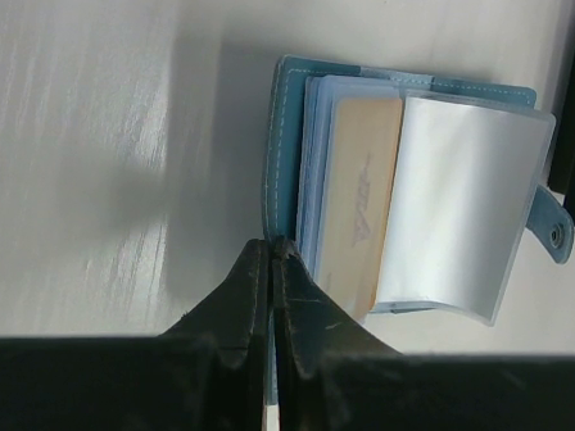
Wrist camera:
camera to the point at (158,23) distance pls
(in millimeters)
140
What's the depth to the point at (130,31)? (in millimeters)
137
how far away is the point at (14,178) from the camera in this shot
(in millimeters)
132
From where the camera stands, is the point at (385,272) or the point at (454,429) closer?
point at (454,429)
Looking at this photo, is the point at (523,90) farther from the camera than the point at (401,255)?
yes
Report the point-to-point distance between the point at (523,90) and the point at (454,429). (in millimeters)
220
